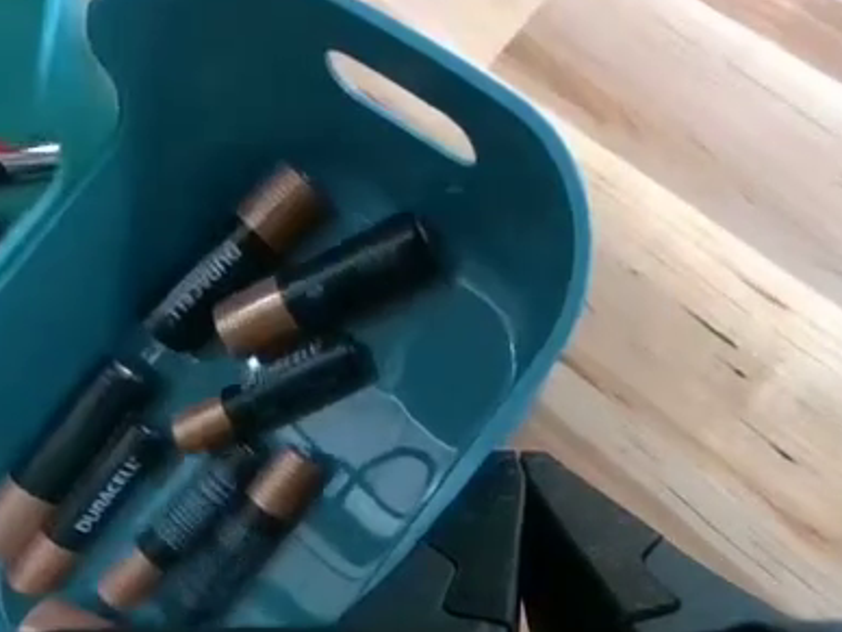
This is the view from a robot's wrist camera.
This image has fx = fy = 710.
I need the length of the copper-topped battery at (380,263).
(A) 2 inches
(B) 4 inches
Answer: (A) 2 inches
